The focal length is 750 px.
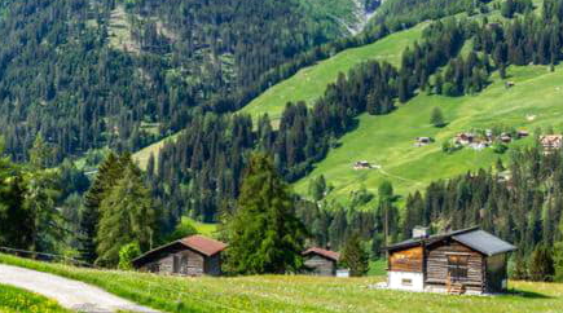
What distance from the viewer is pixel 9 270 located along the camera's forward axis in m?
52.6

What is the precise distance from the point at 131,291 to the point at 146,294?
124cm

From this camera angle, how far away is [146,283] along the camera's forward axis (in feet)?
181

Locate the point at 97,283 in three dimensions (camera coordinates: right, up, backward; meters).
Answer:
(-12.51, -8.75, -53.50)

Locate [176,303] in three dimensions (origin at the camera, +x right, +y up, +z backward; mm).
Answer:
(-6335, -9014, -47378)

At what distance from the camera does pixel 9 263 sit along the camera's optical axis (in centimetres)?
5780

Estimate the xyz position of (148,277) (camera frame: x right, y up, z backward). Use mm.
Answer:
(-10762, -9880, -63194)

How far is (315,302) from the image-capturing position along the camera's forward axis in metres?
60.3

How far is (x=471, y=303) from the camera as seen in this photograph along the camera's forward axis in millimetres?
71723

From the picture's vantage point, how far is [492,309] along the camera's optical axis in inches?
2638

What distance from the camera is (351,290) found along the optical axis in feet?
250

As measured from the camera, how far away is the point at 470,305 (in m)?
69.5

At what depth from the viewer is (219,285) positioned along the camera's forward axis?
65565mm
